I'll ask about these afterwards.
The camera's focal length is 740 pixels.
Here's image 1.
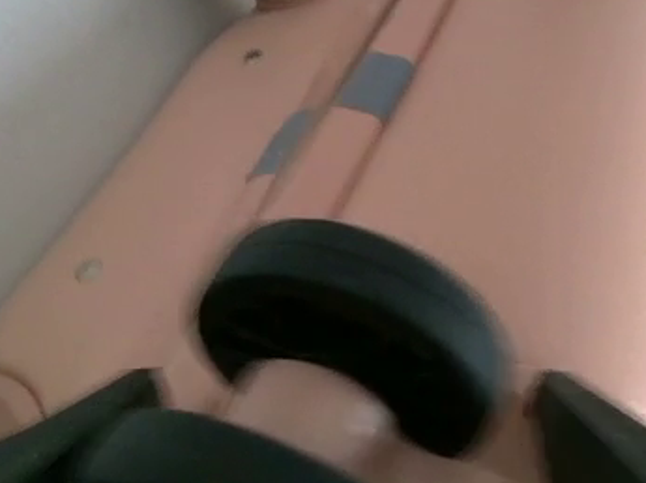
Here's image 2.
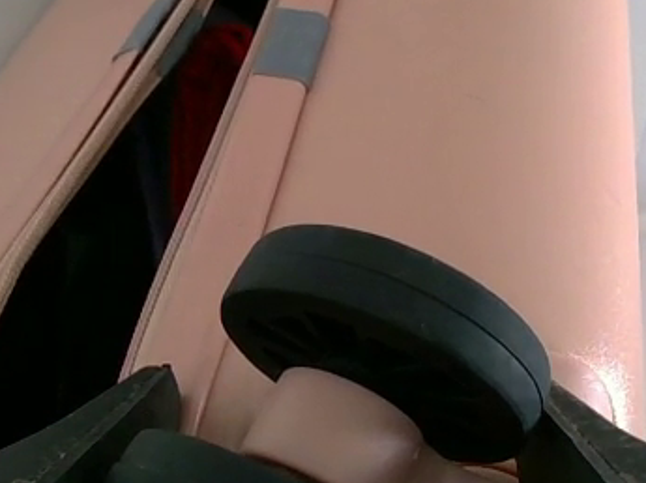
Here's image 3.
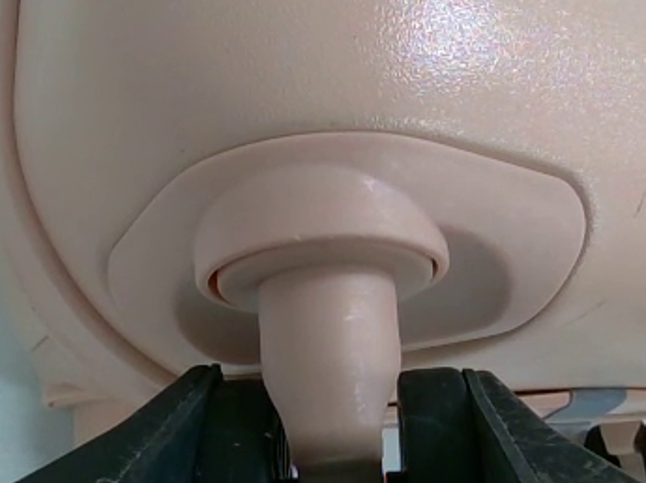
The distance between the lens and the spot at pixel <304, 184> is 11.4 cm.
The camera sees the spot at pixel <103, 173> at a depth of 12.6 cm.
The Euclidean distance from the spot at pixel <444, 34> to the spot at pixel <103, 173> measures 6.2 cm.
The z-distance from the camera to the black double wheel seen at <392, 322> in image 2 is 9.6 cm.
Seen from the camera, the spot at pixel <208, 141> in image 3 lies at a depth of 11.6 cm.
